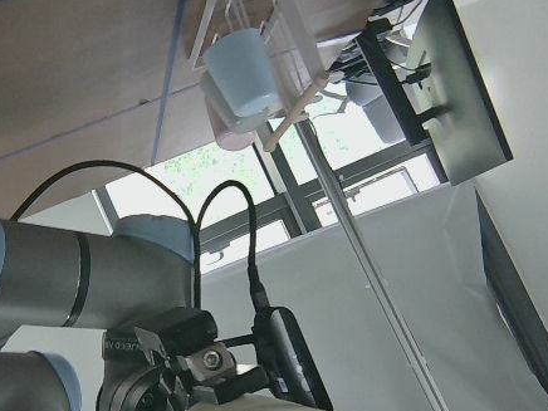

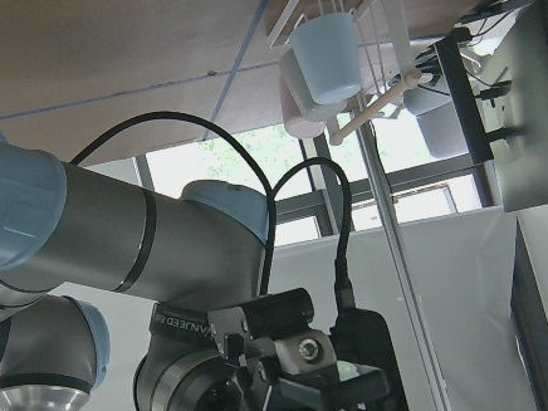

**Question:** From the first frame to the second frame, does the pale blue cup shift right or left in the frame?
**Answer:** right

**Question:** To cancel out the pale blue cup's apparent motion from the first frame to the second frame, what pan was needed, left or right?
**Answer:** right

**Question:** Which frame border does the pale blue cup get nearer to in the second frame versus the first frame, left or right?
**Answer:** right

